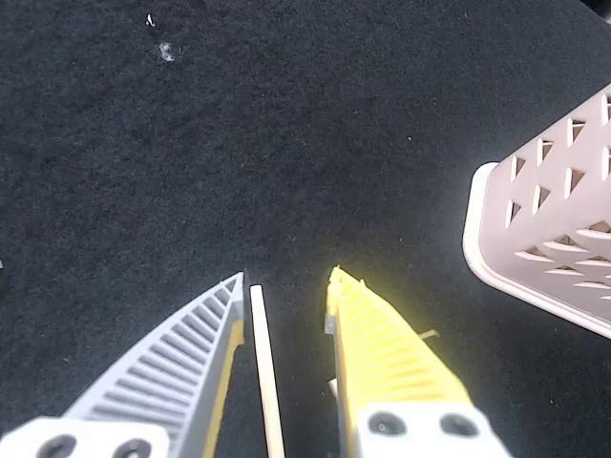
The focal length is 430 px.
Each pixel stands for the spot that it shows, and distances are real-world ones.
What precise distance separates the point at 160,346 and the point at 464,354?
0.489 ft

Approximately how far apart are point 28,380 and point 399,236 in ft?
0.539

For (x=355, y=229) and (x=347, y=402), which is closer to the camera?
(x=347, y=402)

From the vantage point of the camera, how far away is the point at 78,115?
7.64 inches

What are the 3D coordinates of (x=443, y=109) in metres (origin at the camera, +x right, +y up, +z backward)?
(0.088, 0.066, -0.255)

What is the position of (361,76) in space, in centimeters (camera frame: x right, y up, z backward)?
(3.9, 8.3, -24.9)

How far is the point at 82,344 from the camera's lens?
15.9cm

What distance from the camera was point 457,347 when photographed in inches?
7.80

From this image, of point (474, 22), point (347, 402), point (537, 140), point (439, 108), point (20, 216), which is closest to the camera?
point (347, 402)

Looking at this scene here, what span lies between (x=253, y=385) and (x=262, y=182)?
90 mm

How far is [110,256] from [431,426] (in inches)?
5.48

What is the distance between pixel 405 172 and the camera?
23.0 centimetres

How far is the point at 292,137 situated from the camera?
0.220 metres

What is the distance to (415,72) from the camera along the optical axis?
0.262 metres

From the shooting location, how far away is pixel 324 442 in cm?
16.7

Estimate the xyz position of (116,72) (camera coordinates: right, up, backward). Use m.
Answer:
(-0.084, 0.071, -0.208)

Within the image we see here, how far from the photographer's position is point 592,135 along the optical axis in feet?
0.560

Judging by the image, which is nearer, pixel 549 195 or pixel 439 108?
pixel 549 195

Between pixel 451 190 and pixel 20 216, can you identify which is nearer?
pixel 20 216

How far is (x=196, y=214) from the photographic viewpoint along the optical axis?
0.190 meters

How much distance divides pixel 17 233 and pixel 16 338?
4.0 cm

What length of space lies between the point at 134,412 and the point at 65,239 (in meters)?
0.112

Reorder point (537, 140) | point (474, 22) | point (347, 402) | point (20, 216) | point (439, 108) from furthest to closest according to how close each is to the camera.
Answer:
point (474, 22)
point (439, 108)
point (537, 140)
point (20, 216)
point (347, 402)
